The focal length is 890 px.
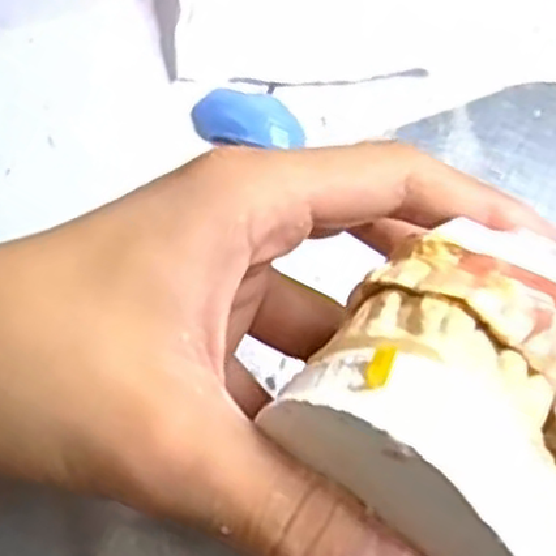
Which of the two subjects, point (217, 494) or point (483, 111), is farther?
point (483, 111)

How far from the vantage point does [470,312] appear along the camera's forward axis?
0.183m

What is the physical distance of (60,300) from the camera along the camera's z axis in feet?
0.581

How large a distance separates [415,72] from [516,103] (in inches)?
1.72

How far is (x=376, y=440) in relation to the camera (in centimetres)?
16.2

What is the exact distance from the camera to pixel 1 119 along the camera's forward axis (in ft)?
1.110

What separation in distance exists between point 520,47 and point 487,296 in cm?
24.6

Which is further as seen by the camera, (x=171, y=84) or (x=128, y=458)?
(x=171, y=84)

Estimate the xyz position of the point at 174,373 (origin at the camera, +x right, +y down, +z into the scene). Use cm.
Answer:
(-2.0, 1.8, 17.3)

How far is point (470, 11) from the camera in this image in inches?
15.57

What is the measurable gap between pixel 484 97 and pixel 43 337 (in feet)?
0.871

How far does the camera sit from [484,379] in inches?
7.07

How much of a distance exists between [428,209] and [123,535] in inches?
5.93

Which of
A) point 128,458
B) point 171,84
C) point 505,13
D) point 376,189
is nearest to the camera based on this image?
point 128,458

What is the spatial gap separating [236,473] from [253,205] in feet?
0.181

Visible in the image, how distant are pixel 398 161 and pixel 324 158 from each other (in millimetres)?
17

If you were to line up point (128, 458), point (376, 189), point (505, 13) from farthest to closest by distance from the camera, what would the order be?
point (505, 13)
point (376, 189)
point (128, 458)

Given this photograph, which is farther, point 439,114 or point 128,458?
point 439,114

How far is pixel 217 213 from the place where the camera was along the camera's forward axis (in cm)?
18.8

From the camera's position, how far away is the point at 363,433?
16.4 centimetres

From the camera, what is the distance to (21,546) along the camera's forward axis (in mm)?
285

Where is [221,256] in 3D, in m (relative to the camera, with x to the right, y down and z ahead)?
(-0.012, -0.005, 0.188)

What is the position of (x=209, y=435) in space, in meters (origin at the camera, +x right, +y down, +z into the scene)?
(-0.013, 0.028, 0.168)
